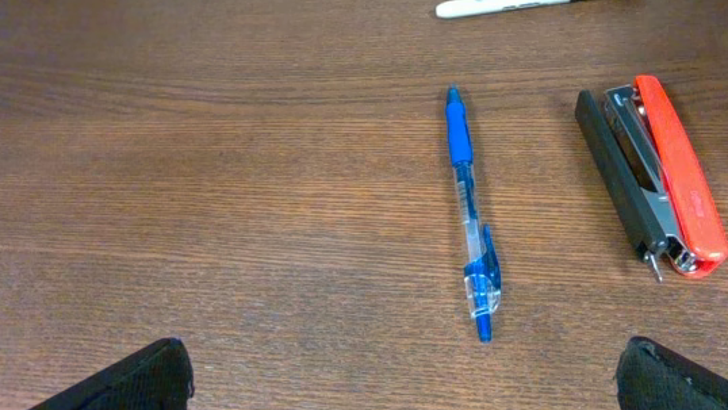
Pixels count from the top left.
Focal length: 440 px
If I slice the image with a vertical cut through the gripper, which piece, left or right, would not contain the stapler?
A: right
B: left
B: left
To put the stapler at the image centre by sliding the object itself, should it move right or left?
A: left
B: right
A: left
